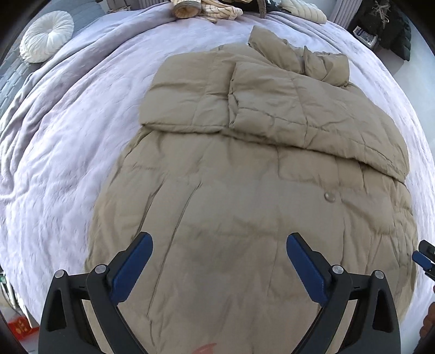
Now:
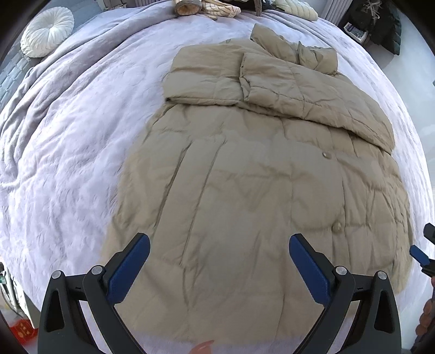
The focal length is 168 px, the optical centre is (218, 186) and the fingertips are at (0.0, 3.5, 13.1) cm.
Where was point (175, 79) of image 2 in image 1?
[153, 99]
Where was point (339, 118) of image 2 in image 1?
[350, 147]
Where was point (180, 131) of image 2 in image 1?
[151, 169]
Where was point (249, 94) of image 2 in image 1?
[235, 120]
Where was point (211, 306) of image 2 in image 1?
out of view
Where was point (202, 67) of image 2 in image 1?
[185, 82]
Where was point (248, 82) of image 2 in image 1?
[236, 102]
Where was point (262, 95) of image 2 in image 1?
[252, 120]
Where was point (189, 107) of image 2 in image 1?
[165, 136]
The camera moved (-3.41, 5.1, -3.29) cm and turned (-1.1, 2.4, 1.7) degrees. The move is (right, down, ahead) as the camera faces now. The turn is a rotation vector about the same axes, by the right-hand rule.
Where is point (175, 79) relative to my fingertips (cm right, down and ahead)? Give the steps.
In image 1: (153, 99)
Lens distortion: noticeable, but triangulation still works here
Corrected for the turn = (153, 99) rotated by (1.1, -2.4, -1.7) degrees = (141, 95)
Disparity in x = 141 - 175 = -34 px
Pixels from centre = 141 - 218 = -77 px
Depth = (focal length × move right - pixels from centre × move ahead) / disparity = (168 × (-3.41) - (-77) × (-3.29)) / (-34) = (-572.88 - 253.33) / (-34) = -826.21 / (-34) = 24.3 cm
Right of the camera ≈ -7.4 cm
Down from the camera ≈ -18.6 cm
Offset = (right, down, depth) - fingertips = (-7.4, -18.6, 24.3) - (0.0, 3.5, 13.1) = (-7.4, -22.1, 11.2) cm
Is that point where the fingertips would close? no
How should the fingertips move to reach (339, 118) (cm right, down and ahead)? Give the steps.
In image 1: (350, 147)
Lens distortion: too large to triangulate
Depth ≈ 21.3 cm
Right of the camera ≈ 20.6 cm
Down from the camera ≈ -11.5 cm
Offset = (right, down, depth) - fingertips = (20.6, -11.5, 21.3) - (0.0, 3.5, 13.1) = (20.6, -15.0, 8.2) cm
Is that point where the fingertips would close? no
